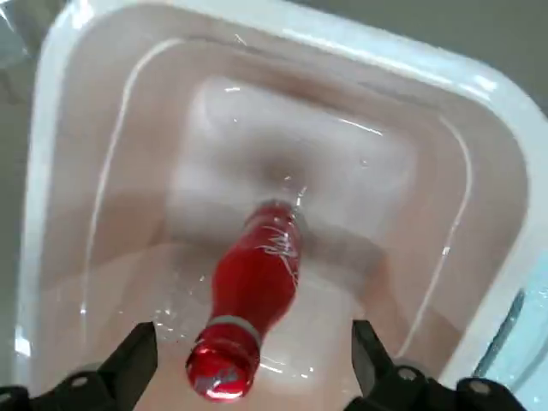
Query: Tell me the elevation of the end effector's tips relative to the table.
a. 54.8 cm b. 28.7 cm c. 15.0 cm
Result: c
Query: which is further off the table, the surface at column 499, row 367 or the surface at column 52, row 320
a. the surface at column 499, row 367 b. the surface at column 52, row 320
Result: b
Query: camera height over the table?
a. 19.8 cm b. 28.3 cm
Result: b
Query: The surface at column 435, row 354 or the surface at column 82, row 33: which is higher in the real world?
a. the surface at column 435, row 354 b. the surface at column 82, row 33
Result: b
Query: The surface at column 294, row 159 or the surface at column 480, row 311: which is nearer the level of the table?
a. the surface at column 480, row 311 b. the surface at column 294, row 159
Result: b
